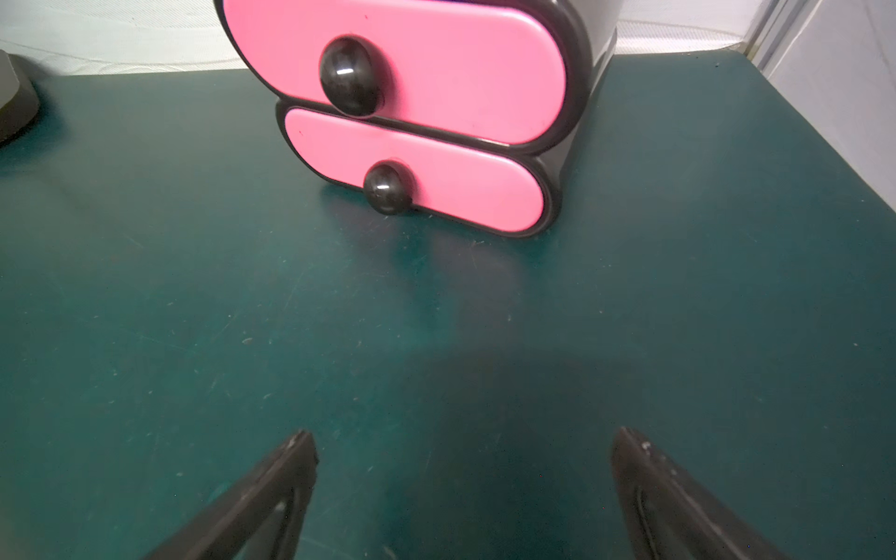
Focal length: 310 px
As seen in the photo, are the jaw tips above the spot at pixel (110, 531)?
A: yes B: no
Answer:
A: yes
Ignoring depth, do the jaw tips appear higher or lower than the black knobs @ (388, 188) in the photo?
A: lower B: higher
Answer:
A: lower
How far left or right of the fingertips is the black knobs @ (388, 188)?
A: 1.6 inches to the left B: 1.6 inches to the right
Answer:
A: 1.6 inches to the left
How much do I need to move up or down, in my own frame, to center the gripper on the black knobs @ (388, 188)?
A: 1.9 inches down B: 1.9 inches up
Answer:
B: 1.9 inches up
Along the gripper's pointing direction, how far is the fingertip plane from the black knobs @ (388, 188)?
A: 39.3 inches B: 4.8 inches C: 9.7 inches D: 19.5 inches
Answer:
B: 4.8 inches
